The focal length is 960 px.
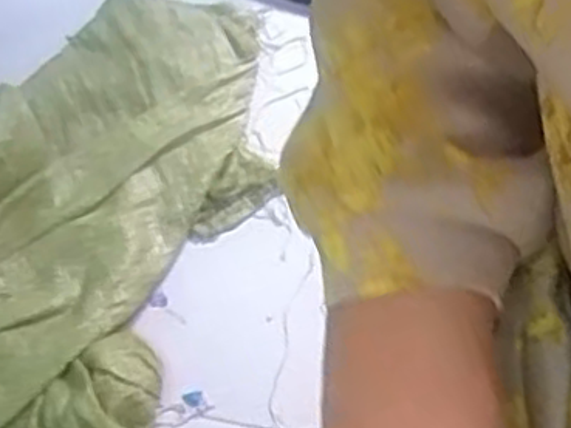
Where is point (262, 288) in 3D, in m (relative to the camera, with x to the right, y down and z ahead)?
(-0.024, 0.074, 0.955)

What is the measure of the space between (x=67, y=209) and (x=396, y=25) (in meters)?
0.693

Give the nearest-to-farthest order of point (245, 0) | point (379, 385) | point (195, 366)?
point (379, 385)
point (195, 366)
point (245, 0)

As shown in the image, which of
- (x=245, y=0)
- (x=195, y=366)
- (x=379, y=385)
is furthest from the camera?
(x=245, y=0)

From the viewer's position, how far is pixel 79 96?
3.383ft

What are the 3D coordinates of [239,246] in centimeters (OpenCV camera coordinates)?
(-4.8, 3.3, 98.0)

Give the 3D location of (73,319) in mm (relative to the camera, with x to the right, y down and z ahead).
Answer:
(-199, 99, 887)

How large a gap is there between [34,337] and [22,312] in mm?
30

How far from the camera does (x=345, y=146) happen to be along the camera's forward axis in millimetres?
325

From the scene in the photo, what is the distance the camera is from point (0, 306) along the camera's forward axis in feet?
2.916

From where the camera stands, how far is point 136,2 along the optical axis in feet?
3.546

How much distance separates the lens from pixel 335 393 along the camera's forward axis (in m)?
0.296

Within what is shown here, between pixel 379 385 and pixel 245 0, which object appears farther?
pixel 245 0

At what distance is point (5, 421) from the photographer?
831mm

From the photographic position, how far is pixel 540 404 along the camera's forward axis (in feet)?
1.137

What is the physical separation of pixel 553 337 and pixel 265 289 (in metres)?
0.611

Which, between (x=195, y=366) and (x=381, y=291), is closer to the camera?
(x=381, y=291)

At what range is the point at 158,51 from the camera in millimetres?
1069

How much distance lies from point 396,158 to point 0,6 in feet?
3.326

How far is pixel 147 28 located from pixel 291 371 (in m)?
0.421

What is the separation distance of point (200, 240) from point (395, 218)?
0.687 meters

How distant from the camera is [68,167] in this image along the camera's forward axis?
3.305ft
